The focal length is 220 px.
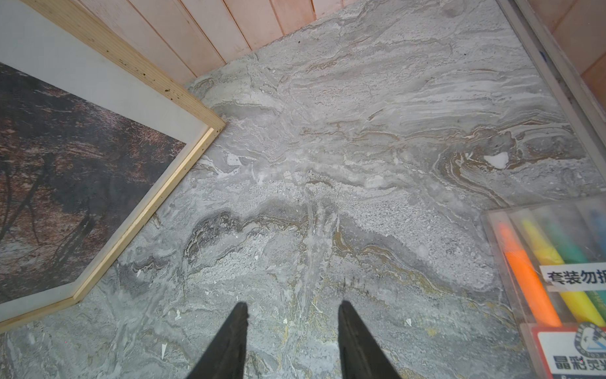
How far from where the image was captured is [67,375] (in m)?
0.369

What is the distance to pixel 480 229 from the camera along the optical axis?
24.5 centimetres

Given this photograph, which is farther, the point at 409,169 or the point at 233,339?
the point at 409,169

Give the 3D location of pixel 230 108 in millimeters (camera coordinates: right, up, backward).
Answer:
(-140, 145, -413)

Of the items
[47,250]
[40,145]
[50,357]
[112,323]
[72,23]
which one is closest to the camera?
[72,23]

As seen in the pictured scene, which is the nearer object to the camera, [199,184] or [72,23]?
[72,23]

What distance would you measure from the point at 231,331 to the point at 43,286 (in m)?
0.503

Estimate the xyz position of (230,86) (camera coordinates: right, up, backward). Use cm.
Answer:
(-14.6, 19.2, -43.0)

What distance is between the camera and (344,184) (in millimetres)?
304

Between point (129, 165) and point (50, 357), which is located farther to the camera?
point (50, 357)

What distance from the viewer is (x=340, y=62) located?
0.360 meters

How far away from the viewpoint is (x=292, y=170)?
1.100 feet

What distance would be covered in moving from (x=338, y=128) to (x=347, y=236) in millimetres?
148

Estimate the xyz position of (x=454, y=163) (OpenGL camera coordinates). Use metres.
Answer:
(0.178, 0.030, -0.270)

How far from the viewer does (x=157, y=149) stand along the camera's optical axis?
338mm

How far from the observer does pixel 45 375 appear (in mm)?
386

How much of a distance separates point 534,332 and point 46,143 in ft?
1.691

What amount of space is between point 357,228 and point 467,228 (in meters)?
0.115

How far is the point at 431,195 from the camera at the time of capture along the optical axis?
268 millimetres

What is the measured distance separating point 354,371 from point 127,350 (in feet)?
1.468

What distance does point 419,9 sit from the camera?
341 millimetres

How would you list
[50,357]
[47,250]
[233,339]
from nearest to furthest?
[233,339]
[47,250]
[50,357]

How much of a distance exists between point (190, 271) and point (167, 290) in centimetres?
5.2
